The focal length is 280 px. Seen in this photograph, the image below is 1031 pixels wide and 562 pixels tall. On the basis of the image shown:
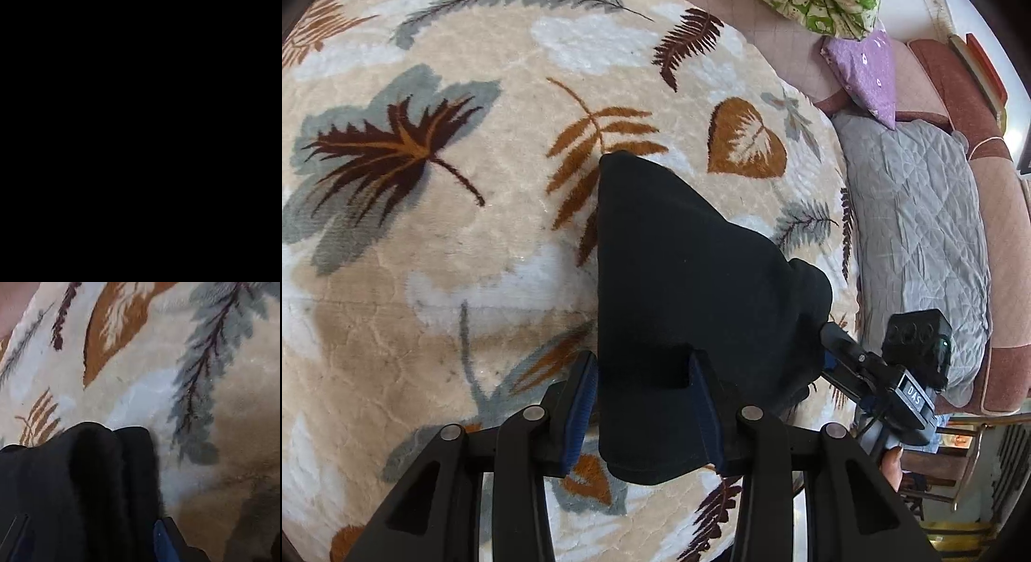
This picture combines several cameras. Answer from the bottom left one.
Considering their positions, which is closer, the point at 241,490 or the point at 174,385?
the point at 241,490

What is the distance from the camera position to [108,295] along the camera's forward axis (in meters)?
0.268

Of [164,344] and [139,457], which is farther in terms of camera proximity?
[164,344]

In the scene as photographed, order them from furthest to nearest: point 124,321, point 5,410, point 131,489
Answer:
point 5,410 → point 124,321 → point 131,489

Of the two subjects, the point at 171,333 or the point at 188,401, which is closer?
the point at 188,401

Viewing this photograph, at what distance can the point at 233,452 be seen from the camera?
0.140m

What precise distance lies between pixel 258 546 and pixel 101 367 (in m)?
0.189

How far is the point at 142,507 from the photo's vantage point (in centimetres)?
15.7

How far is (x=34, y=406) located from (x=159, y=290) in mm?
194

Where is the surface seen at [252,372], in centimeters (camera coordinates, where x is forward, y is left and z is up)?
(14.5, -6.3, 2.8)

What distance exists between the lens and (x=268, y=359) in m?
0.140

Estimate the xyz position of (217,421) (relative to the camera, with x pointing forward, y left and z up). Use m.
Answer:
(0.153, -0.043, 0.001)

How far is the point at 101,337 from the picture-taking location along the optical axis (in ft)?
0.833

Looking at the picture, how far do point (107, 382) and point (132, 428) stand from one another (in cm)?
6.4

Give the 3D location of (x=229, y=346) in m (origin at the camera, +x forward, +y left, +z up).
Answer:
(0.160, -0.055, 0.046)

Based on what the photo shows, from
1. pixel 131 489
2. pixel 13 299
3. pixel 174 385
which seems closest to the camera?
pixel 131 489

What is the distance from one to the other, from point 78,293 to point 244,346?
24.5cm

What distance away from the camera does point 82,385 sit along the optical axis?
0.255 metres

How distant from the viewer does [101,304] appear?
0.890 ft

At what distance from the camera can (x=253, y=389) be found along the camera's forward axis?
0.142 m

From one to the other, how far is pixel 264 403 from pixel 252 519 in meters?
0.058

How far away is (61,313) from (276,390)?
0.969 ft

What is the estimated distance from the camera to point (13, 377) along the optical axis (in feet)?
1.299
